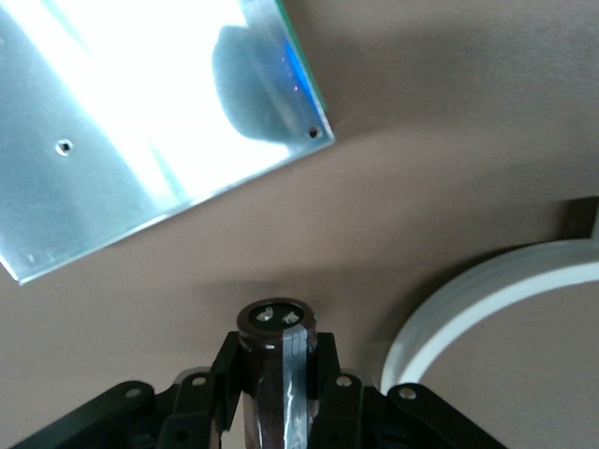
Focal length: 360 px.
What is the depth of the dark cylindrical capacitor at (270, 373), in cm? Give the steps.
Real size ≈ 2.3 cm
Endpoints: (246, 374), (308, 373)
Size in pixels = √((308 - 246)² + (374 - 373)²) = 62 px
Distance = focal length · real size / size in pixels = 360 · 2.3 / 62 = 13.4 cm
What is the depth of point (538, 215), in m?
0.149
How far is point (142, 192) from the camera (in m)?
0.118
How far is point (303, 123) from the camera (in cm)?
10.6
